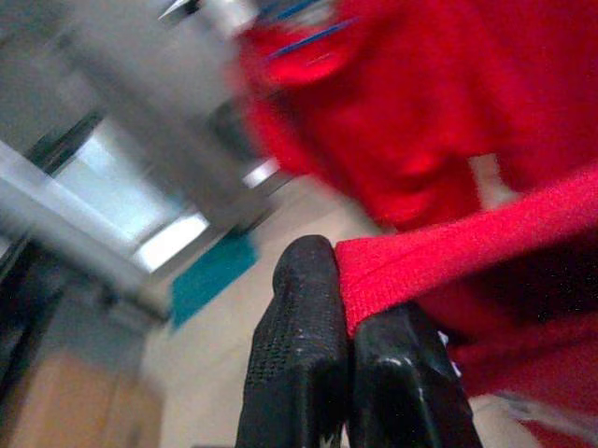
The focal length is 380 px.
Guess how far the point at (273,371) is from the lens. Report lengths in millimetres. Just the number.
57

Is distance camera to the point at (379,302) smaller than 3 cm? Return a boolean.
false

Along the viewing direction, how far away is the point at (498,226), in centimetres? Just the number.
6.2

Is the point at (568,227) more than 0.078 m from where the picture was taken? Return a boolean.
false

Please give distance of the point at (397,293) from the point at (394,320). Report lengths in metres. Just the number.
0.005

